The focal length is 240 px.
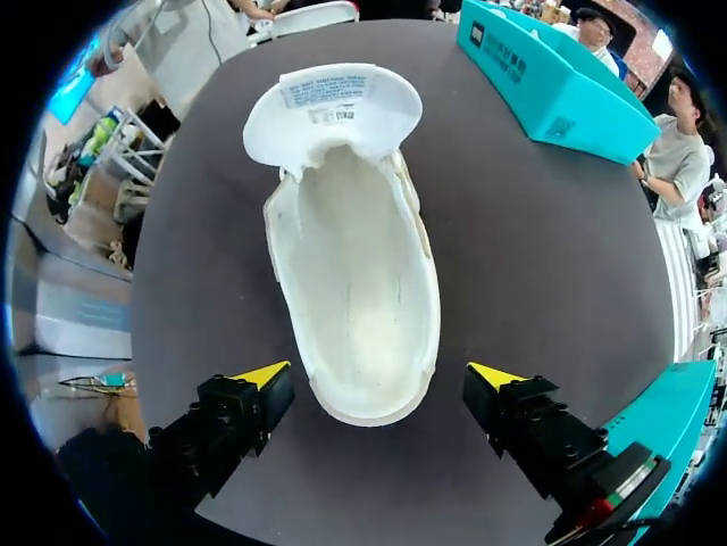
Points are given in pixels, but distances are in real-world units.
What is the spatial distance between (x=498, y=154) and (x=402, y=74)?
8.59 inches

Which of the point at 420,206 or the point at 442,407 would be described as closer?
the point at 442,407

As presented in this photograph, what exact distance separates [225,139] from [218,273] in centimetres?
23.2

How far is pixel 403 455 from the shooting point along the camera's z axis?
0.18 m

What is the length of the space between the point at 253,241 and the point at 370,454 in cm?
24.6

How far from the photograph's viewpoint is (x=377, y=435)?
186mm

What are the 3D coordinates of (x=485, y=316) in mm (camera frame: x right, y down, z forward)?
(98, 34, 205)

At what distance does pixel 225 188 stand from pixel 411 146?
0.797ft

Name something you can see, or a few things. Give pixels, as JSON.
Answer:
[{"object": "tongue", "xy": [332, 108]}, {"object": "shoe", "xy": [358, 286]}]

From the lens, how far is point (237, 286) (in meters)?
0.22

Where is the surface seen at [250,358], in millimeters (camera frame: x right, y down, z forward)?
(-129, 79, 205)

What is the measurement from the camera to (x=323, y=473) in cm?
17.7

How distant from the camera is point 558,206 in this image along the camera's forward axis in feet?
0.74

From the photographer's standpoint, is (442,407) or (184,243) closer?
(442,407)

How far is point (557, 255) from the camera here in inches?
8.39

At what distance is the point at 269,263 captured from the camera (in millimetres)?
225

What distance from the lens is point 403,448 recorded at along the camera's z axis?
182mm

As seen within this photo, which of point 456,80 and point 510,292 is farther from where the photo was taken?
point 456,80
